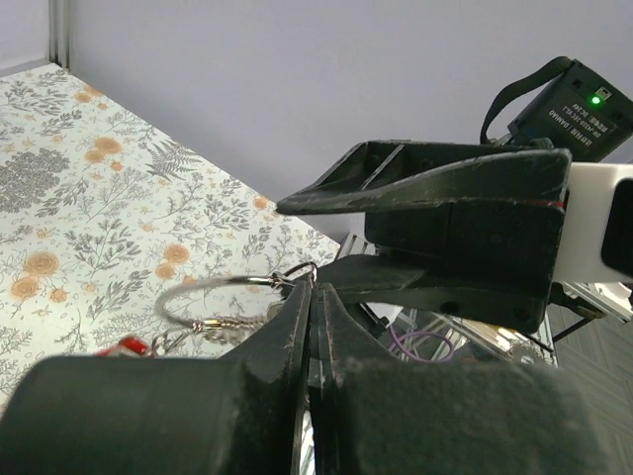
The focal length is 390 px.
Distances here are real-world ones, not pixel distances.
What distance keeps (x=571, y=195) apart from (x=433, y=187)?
6.5 cm

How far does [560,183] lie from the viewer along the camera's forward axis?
157mm

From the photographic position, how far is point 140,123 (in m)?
0.79

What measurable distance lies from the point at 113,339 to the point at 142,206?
0.25 m

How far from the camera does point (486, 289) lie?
0.18 metres

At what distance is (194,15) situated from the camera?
0.69 metres

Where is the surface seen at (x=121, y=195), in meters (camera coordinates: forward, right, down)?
(0.653, -0.338, -0.081)

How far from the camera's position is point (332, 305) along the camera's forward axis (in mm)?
114

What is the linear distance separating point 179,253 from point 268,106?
339mm

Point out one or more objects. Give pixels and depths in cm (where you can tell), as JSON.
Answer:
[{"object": "keyring", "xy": [230, 323]}, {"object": "green lamp", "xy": [595, 98], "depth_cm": 21.5}]

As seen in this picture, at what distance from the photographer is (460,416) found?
0.03 metres

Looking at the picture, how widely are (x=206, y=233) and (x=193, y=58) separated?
349mm

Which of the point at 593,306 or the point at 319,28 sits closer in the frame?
the point at 319,28

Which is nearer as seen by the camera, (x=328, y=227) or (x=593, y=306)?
(x=328, y=227)

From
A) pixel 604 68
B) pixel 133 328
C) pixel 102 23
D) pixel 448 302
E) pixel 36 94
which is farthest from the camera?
pixel 102 23

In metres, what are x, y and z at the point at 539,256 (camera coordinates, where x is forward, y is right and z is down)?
(0.175, 0.102, 0.006)

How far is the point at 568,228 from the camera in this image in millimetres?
175

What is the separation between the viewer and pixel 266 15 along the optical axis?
2.160 feet
